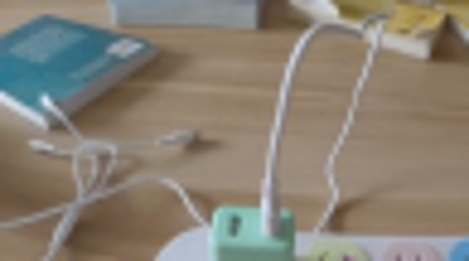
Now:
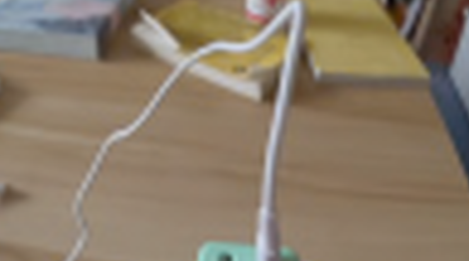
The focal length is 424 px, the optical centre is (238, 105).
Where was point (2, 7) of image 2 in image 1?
out of view
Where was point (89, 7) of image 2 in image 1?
out of view
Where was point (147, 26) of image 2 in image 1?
out of view
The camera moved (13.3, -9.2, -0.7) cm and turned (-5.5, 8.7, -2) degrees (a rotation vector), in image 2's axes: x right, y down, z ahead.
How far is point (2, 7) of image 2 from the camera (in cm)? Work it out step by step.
Same point in image 1: out of view, so can't triangulate
Estimated depth ≈ 55.9 cm
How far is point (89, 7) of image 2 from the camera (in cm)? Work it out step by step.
Same point in image 1: out of view, so can't triangulate
Estimated depth ≈ 57.4 cm
